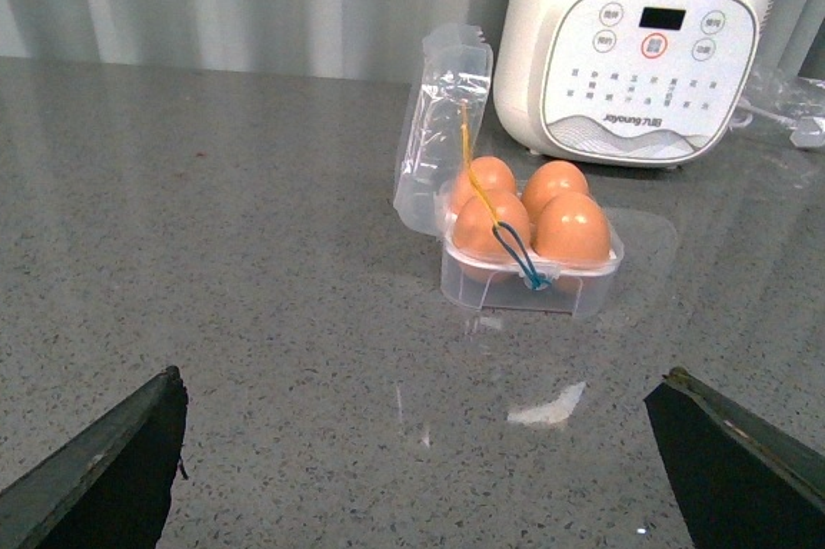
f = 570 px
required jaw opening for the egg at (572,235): 0.040 m
